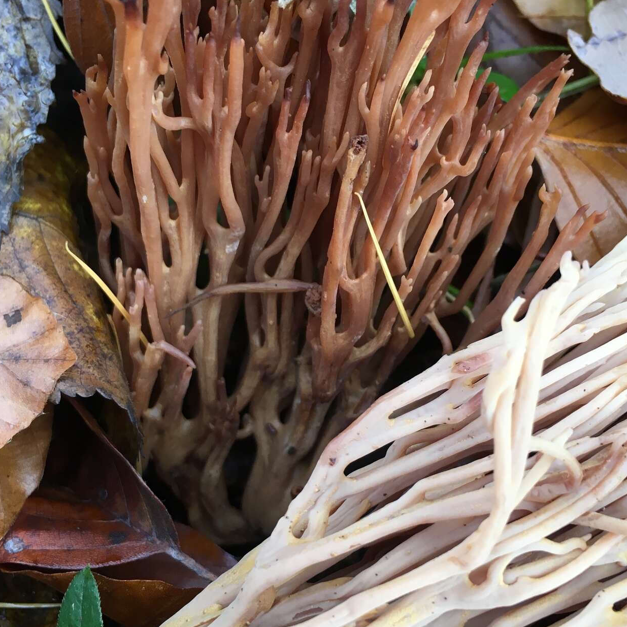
Input: What depth would a depth sensor at the camera report for the forked branch of fungus at 292,203, in mm?
Output: roughly 171 millimeters
Input: Tell me the distance from the camera to the spot at 450,613. Give it in mm.
Output: roughly 143 millimeters
Input: The reddish-brown leaf at 99,514 from the fallen leaf at 62,272, distance, in mm?
Output: roughly 34 millimeters
Input: The fallen leaf at 62,272 is how far from the camera, in mm?
Output: roughly 170 millimeters
Input: What's the distance to the reddish-brown leaf at 99,514 from the camera position, in mm?
Output: roughly 170 millimeters
